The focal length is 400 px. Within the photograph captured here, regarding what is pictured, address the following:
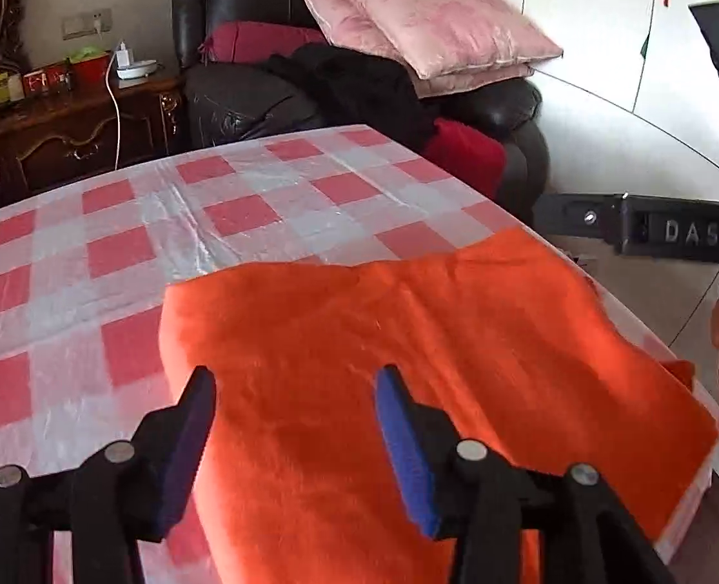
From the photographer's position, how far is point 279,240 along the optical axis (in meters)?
0.322

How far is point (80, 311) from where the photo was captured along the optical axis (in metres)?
0.234

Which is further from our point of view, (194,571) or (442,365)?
(442,365)

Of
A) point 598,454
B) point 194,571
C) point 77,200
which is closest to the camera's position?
point 194,571

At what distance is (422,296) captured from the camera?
24.1 centimetres

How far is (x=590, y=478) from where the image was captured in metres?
0.071

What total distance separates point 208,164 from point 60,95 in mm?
787

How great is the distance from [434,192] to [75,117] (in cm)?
85.8

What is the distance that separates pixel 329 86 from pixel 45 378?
718 millimetres

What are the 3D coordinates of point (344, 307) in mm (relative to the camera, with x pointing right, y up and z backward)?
(-9, -9, -227)

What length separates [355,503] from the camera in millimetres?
160

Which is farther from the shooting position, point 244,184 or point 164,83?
point 164,83

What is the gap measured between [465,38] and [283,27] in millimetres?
464

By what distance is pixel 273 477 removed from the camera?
0.524 ft

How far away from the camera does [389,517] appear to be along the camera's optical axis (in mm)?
157

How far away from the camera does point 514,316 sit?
24.3 centimetres

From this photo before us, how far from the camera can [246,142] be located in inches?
18.30

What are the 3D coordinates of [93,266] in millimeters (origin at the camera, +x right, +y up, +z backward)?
(-213, 19, -270)

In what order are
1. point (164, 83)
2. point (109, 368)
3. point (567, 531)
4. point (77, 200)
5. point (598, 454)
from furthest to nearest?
1. point (164, 83)
2. point (77, 200)
3. point (109, 368)
4. point (598, 454)
5. point (567, 531)

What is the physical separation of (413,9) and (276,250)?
73.8cm

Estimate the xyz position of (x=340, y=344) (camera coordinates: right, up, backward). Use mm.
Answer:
(-10, -28, -213)

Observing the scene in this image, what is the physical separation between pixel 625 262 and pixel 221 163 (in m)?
1.060
